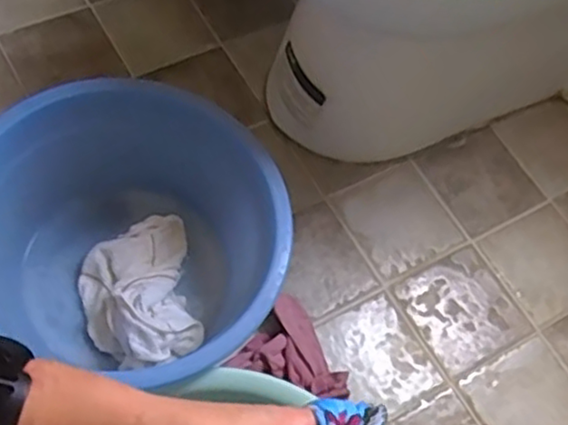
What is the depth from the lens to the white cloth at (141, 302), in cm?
82.3
